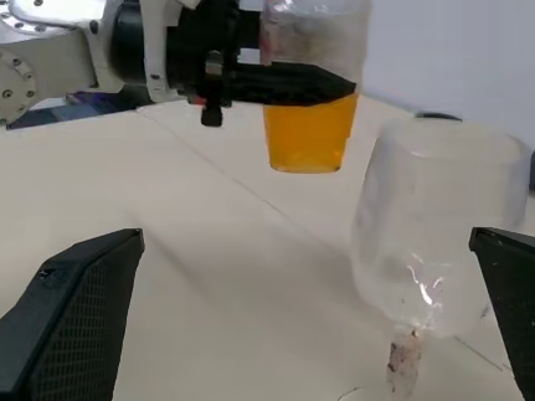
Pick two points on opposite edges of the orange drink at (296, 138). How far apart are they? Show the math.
Physical size ≈ 5.4 cm
Edge pixels: (267, 143), (350, 131)
Size in pixels = √((350 - 267)² + (143 - 131)²) = 84 px
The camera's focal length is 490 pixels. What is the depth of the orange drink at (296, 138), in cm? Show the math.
Distance = focal length · physical size / size in pixels = 490 · 5.4 / 84 = 31.5 cm
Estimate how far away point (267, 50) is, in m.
0.271
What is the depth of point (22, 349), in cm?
6.1
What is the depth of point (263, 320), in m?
0.344
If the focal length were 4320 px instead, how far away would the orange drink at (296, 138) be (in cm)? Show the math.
Distance = focal length · physical size / size in pixels = 4320 · 5.4 / 84 = 277.7 cm
